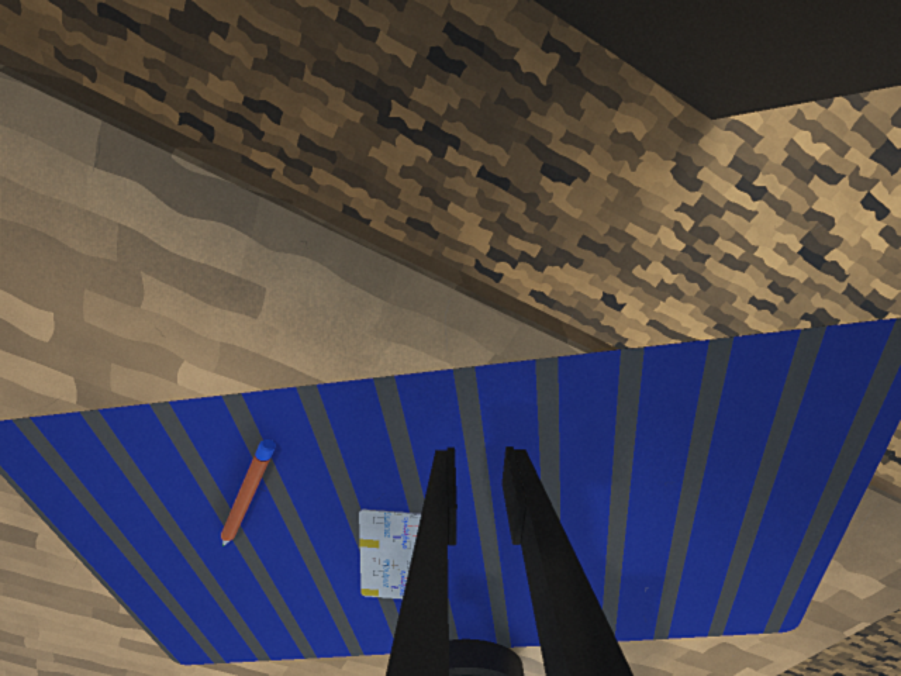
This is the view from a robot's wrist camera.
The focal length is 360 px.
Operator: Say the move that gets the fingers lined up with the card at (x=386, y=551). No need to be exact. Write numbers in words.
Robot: left by five centimetres and down by fourteen centimetres
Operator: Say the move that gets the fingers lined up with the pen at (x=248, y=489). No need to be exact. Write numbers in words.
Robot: left by twelve centimetres and down by eight centimetres
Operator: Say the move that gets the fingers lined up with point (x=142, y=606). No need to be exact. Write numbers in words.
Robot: left by twenty-three centimetres and down by twenty-one centimetres
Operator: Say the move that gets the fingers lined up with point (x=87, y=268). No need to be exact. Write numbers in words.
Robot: left by sixteen centimetres and up by four centimetres
